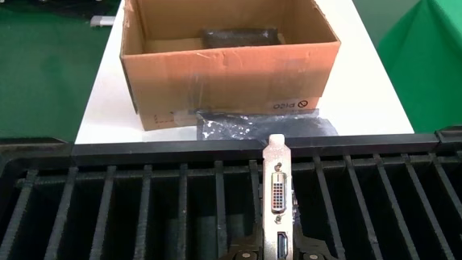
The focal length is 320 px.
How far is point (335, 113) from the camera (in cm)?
60.2
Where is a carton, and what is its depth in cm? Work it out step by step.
Location: (178, 77)
Endpoints: (122, 46), (338, 46)
Size in the image = 338 - 122 = 216 px
Actual size: about 30.8 cm
Distance from the camera = focal length * actual size / size in the image = 320 * 30.8 / 216 = 45.6 cm
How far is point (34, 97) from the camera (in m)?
1.435
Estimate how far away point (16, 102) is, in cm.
140.4
